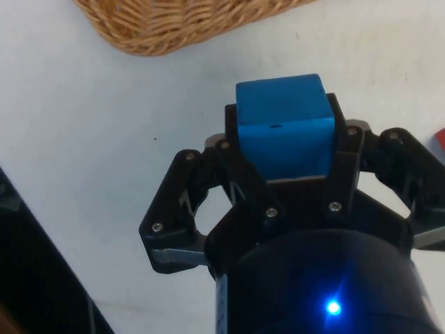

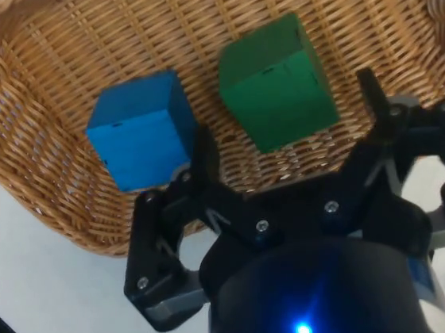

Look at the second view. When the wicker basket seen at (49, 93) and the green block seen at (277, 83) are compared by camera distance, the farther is the wicker basket.
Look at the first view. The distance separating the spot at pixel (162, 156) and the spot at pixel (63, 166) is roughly 4.4 inches.
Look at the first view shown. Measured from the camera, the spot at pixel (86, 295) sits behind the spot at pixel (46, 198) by 5.4 inches.
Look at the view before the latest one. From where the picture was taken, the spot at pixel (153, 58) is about 14.6 inches away.
